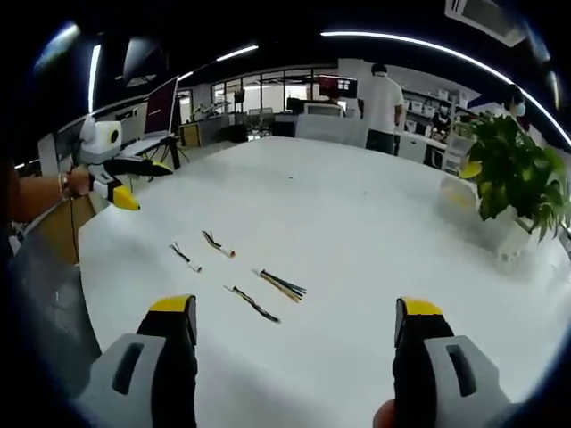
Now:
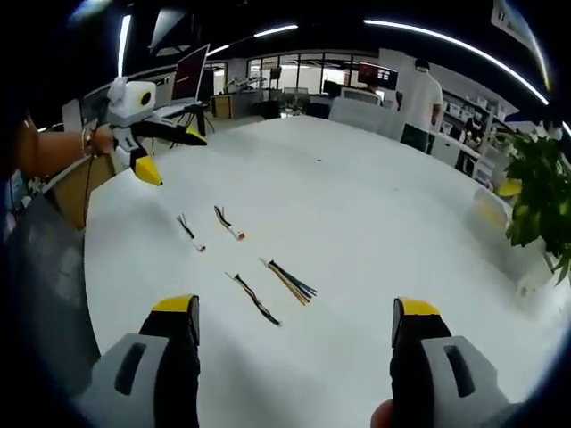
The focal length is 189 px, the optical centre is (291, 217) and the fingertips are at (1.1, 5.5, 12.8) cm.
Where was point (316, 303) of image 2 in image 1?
[307, 300]
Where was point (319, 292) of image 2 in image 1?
[309, 290]
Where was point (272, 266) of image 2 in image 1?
[264, 274]
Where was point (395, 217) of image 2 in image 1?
[369, 218]
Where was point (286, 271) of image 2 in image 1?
[277, 277]
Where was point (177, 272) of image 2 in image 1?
[179, 292]
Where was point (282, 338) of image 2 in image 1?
[281, 334]
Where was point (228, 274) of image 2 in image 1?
[227, 287]
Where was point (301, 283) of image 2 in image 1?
[291, 285]
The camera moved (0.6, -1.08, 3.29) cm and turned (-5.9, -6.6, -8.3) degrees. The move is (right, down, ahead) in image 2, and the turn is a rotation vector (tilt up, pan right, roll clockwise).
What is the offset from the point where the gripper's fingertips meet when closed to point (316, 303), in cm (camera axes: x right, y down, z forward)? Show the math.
Same point in image 1: (307, 300)
Lens distortion: small
Corrected for the turn = (307, 300) rotated by (5.9, 6.6, 8.3) degrees = (318, 282)
Disparity in y = 282 − 303 = -21 px
Pixels from centre = 282 − 217 = 65 px
Depth = (focal length × move down − pixels from centre × move ahead) / disparity = (189 × (-1.08) − 65 × 3.29) / (-21) = (-204.12 − 213.85) / (-21) = -417.97 / (-21) = 19.9 cm
Right of the camera ≈ 2.8 cm
Down from the camera ≈ 9.9 cm
From the fingertips = (right, down, depth) − fingertips = (2.8, 9.9, 19.9) − (1.1, 5.5, 12.8) = (1.7, 4.4, 7.1) cm
Between the fingers? no
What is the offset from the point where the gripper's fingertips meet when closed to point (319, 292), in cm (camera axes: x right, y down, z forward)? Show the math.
Same point in image 1: (309, 290)
Lens distortion: small
Corrected for the turn = (309, 290) rotated by (5.9, 6.6, 8.3) degrees = (321, 273)
Disparity in y = 273 − 292 = -19 px
Pixels from centre = 273 − 217 = 56 px
Depth = (focal length × move down − pixels from centre × move ahead) / disparity = (189 × (-1.08) − 56 × 3.29) / (-19) = (-204.12 − 184.24) / (-19) = -388.36 / (-19) = 20.4 cm
Right of the camera ≈ 3.3 cm
Down from the camera ≈ 8.6 cm
From the fingertips = (right, down, depth) − fingertips = (3.3, 8.6, 20.4) − (1.1, 5.5, 12.8) = (2.2, 3.1, 7.6) cm
Between the fingers? no
